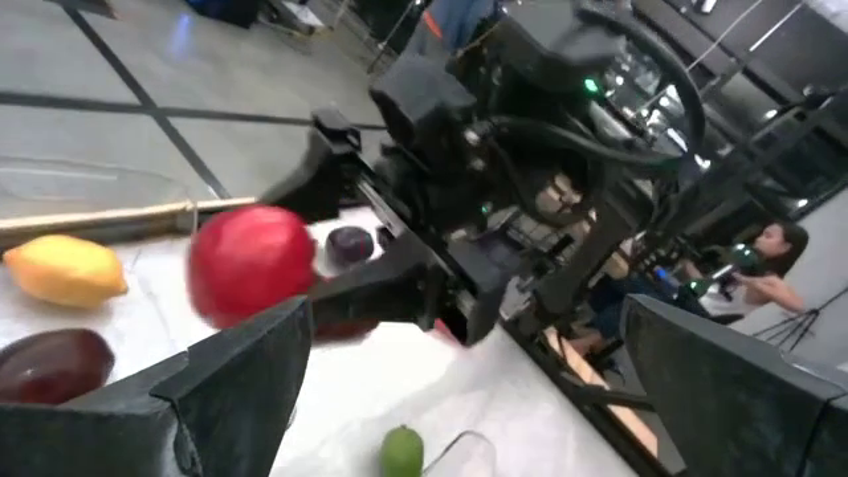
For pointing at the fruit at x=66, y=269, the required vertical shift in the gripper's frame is down.
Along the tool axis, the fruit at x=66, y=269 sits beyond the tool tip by 20.0 cm.
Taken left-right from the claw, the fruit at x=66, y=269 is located 28.6 cm to the left.
